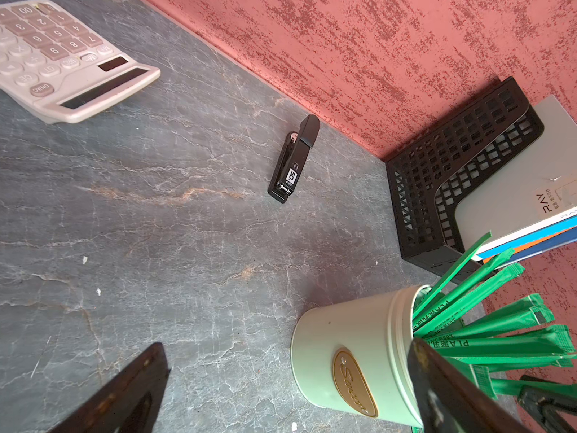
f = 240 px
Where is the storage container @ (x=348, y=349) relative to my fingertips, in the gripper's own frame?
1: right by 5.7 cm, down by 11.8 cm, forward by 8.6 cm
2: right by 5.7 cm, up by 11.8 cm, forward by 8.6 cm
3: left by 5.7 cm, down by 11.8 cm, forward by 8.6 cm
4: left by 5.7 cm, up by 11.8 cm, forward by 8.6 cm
1
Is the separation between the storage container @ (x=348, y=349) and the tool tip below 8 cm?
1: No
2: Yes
1
